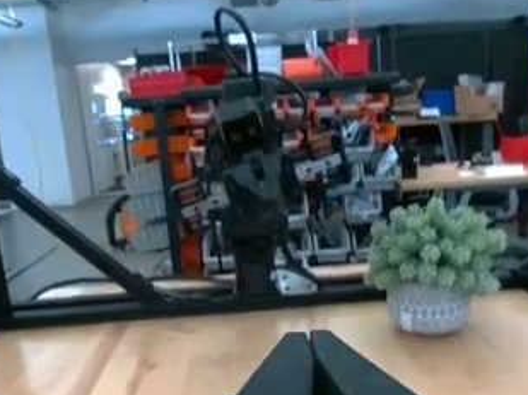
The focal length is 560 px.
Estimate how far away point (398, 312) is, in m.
0.617
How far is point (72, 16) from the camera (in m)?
4.643
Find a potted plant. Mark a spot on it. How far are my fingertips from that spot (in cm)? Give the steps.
Where the fingertips would meet: at (305, 352), depth: about 10.9 cm
Potted plant: at (438, 247), depth: about 57.3 cm
Forward = object depth - fingertip depth = 57.3 - 10.9 = 46.4 cm
Right of the fingertips: about 18.2 cm
Down from the fingertips: about -3.0 cm
Straight-line distance = sqrt(forward^2 + right^2 + down^2) = sqrt(46.4^2 + 18.2^2 + (-3.0)^2) = 49.9 cm
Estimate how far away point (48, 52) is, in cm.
467.4
